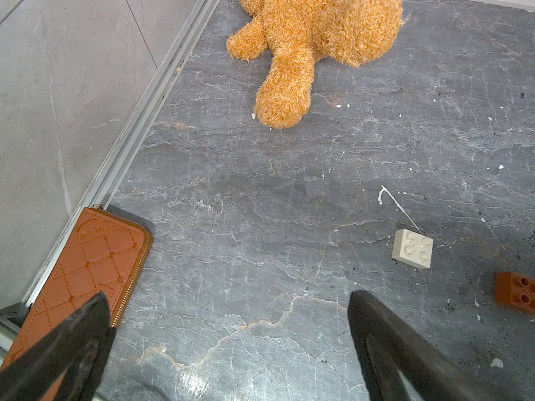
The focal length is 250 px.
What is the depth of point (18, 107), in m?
0.28
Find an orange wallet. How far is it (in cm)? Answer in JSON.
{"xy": [109, 243], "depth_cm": 29.9}
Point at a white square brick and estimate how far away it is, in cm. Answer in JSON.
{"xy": [411, 244], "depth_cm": 27.8}
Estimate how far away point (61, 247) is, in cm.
37.9
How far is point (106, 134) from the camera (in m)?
0.41
